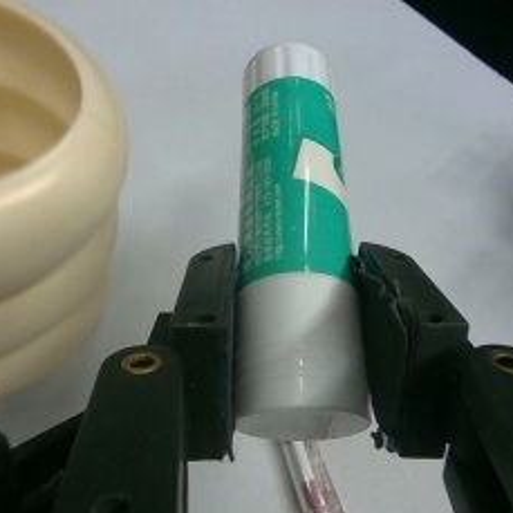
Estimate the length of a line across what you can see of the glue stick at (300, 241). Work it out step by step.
True span ≈ 2.2 cm
Edge pixels: (240, 245), (348, 238)
Span in the image = √((348 - 240)² + (245 - 238)²) = 108 px
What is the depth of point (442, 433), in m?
0.08
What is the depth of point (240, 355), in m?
0.09
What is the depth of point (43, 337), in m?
0.16
